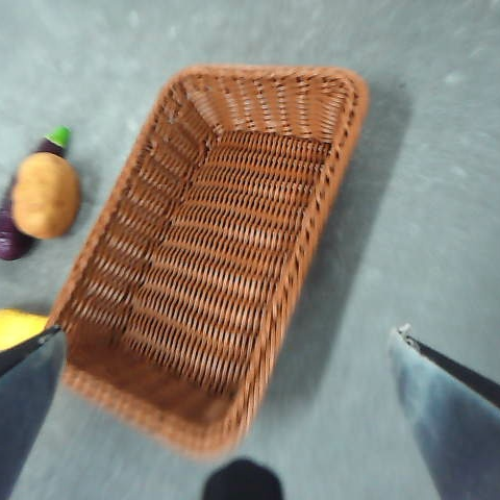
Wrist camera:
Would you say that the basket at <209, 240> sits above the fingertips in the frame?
yes
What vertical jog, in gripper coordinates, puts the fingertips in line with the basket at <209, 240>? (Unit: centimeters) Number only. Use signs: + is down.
6.7
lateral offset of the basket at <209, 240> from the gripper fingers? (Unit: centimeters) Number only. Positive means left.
2.3
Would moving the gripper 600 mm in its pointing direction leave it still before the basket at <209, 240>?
no
